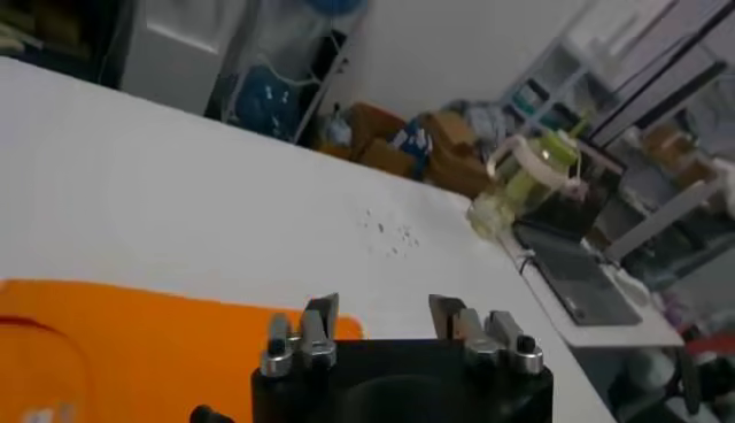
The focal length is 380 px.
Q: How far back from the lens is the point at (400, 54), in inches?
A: 80.8 inches
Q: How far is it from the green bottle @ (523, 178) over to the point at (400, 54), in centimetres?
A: 159.1 centimetres
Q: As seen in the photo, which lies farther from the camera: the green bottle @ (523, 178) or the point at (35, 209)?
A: the green bottle @ (523, 178)
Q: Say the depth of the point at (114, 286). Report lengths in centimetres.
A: 30.5 centimetres
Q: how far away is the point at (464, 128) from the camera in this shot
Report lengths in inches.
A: 91.5 inches
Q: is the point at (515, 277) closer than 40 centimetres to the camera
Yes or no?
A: no
